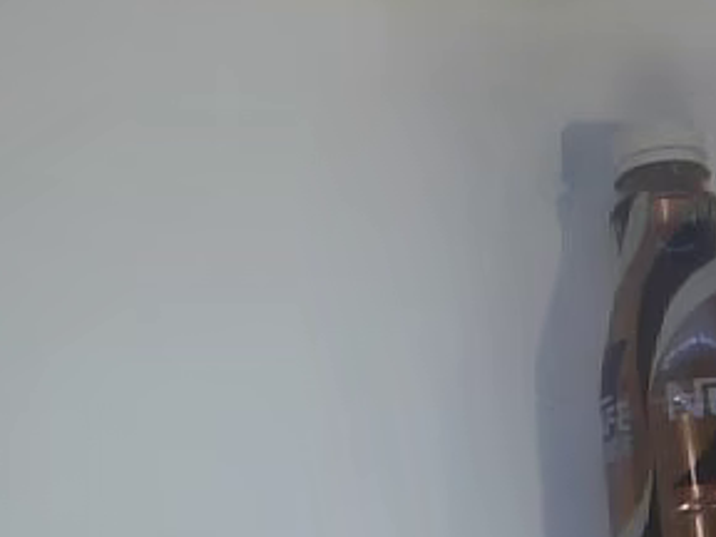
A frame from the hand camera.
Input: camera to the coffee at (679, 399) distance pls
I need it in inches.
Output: 14.8 in
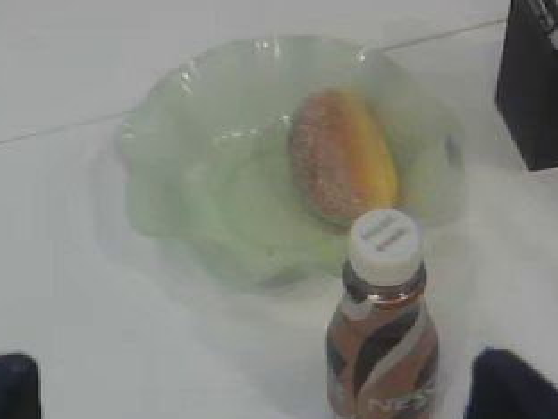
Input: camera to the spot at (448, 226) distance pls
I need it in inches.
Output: 23.0 in
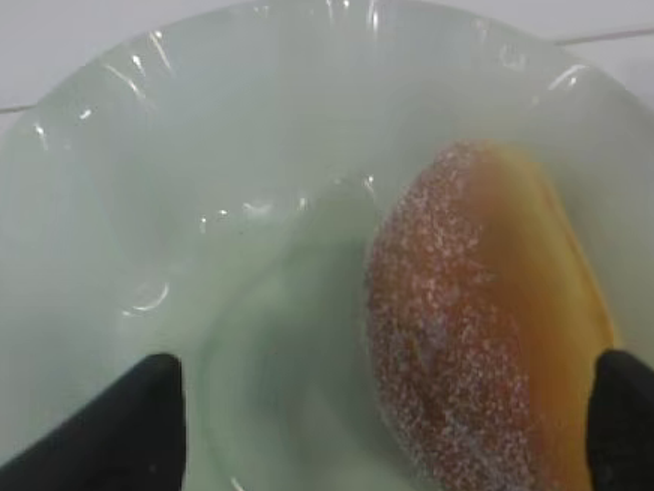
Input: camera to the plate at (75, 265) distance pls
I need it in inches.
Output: 8.4 in
